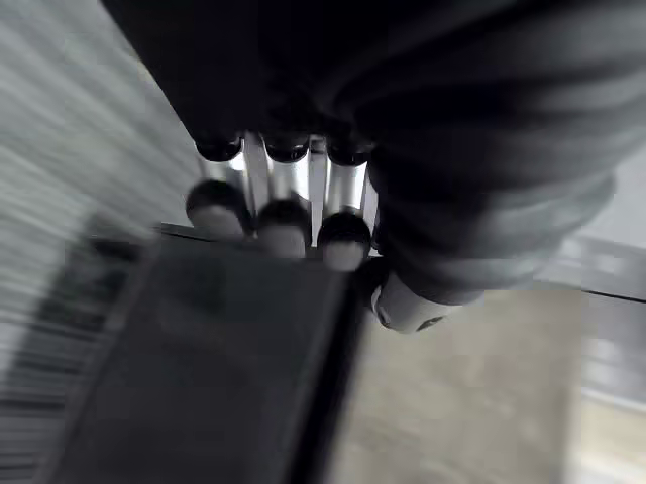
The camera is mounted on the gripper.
What's the z-distance of pixel column 56, row 466 from the camera? No need to be exact. 37 cm
More than 10 cm between the camera and pixel column 281, row 328? Yes or no? yes
Please tell me the depth of pixel column 230, row 59 as seen from the camera. No need to be exact. 6 cm
I want to know how far pixel column 473, row 270 is from the camera. No need to be exact. 7 cm
For this photo, is pixel column 373, row 193 or pixel column 243, row 32 closer to the camera? pixel column 243, row 32
